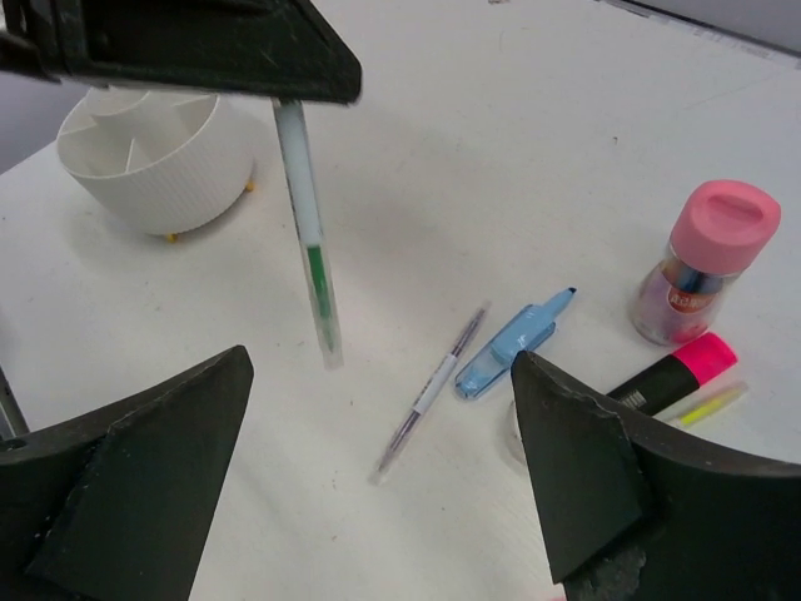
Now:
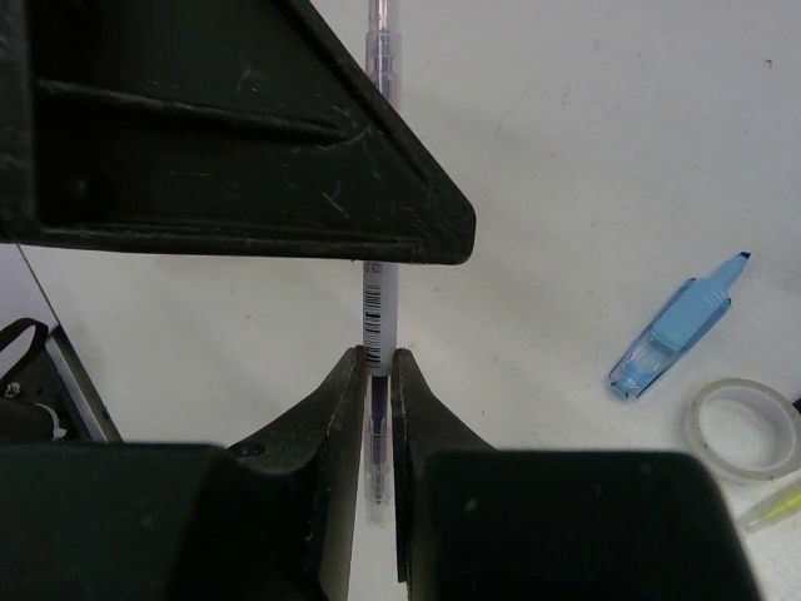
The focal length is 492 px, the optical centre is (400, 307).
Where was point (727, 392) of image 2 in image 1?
hidden
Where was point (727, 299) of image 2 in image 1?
[552, 323]
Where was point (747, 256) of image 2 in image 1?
[574, 290]
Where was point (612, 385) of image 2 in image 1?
[456, 385]
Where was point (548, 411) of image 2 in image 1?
[405, 405]
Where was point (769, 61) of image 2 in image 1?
[615, 138]
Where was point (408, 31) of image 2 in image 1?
hidden
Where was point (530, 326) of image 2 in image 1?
[400, 333]
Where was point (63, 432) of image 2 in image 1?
out of view
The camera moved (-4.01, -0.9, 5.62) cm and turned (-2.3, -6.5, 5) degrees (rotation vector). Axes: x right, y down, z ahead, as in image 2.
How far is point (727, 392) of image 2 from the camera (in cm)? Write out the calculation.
Match in image 1: hidden, so can't triangulate
Depth ≈ 25.3 cm
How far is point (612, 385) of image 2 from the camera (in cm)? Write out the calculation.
Match in image 1: (456, 385)
Lens distortion: small
With the camera's turn undone = (456, 385) rotated by (2.3, 6.5, -5) degrees = (519, 359)
Shift in x = 519 - 612 = -93 px
Pixels from centre = 519 - 400 = 119 px
Depth = (focal length * move right - pixels from centre * move ahead) / shift = (492 * (-4.01) - 119 * 5.62) / (-93) = (-1972.92 - 668.78) / (-93) = -2641.7 / (-93) = 28.4 cm
